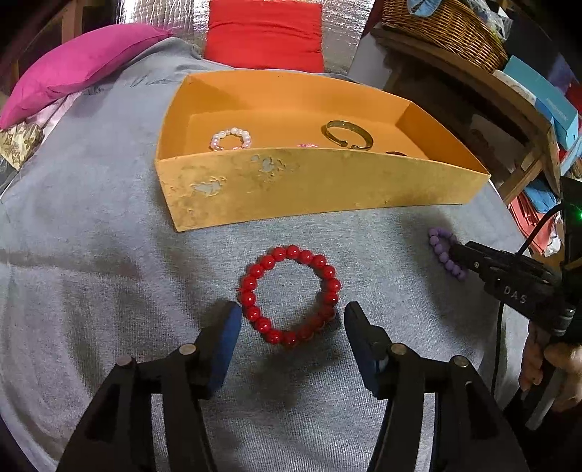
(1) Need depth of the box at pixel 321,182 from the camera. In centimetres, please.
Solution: 14.3cm
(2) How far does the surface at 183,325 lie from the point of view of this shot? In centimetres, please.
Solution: 11.3cm
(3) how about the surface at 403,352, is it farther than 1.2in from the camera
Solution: yes
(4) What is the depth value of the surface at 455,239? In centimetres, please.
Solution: 19.1cm
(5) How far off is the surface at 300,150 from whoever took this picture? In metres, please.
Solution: 0.116m
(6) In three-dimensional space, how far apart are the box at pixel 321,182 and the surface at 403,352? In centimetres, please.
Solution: 11.3cm
